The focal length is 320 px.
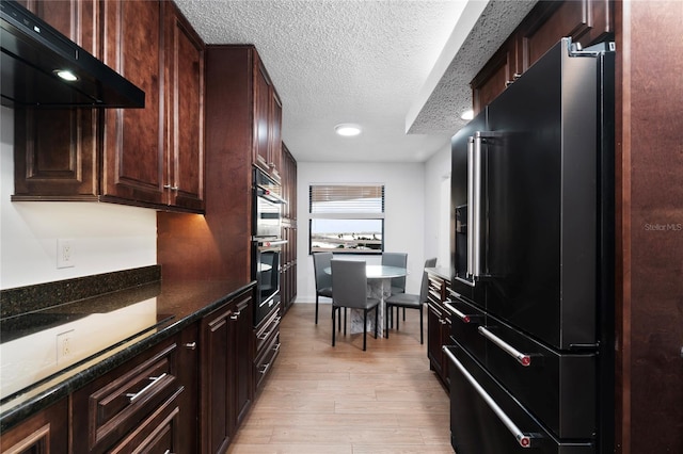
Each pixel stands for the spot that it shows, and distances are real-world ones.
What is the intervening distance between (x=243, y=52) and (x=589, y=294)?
2284 mm

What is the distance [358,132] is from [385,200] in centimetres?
205

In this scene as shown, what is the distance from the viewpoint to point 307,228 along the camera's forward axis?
571cm

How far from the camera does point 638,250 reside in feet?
3.01

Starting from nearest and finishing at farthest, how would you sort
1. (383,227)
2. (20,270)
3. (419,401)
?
(20,270), (419,401), (383,227)

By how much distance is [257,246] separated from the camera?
7.14 ft

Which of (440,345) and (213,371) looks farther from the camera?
(440,345)

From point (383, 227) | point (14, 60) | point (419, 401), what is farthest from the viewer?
point (383, 227)

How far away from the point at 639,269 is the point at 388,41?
183 centimetres

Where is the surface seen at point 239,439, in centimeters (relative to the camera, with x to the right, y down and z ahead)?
(-62, 129, 195)

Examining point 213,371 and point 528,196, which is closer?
point 528,196

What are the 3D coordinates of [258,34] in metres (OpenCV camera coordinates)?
(-0.52, -1.22, 2.03)

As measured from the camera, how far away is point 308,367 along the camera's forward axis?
2.95 m

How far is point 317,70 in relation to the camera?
2.46 metres

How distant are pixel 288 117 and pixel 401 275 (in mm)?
2150

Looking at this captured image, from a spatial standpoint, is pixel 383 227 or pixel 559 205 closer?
pixel 559 205

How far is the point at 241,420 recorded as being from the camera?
76.0 inches

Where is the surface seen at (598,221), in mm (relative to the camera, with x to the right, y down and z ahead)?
(777, -18, 970)

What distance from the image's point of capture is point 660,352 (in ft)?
3.01

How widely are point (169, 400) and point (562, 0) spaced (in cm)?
209

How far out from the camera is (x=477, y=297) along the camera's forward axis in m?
1.51

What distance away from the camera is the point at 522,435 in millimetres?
1085

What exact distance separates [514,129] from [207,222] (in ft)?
6.01
